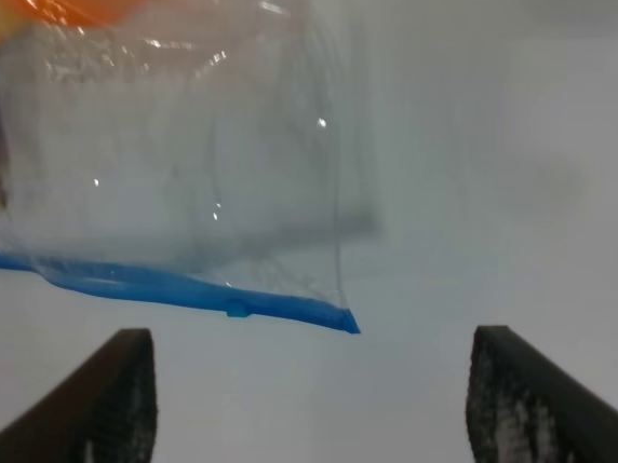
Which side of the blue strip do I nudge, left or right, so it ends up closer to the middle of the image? left
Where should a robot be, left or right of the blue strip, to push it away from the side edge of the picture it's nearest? left
